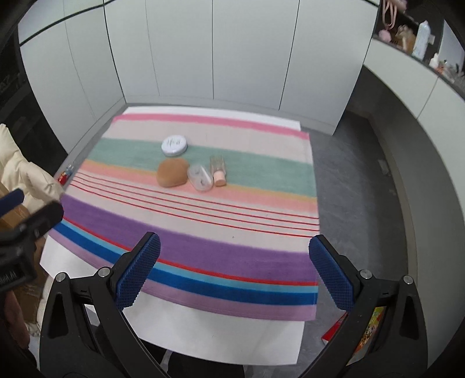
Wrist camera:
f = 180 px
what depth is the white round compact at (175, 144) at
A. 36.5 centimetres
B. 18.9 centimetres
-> A.
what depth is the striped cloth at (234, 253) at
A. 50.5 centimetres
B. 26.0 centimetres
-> B.
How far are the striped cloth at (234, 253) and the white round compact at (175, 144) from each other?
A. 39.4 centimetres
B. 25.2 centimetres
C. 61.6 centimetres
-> B.
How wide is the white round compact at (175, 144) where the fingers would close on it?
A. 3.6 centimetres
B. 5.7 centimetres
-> B.
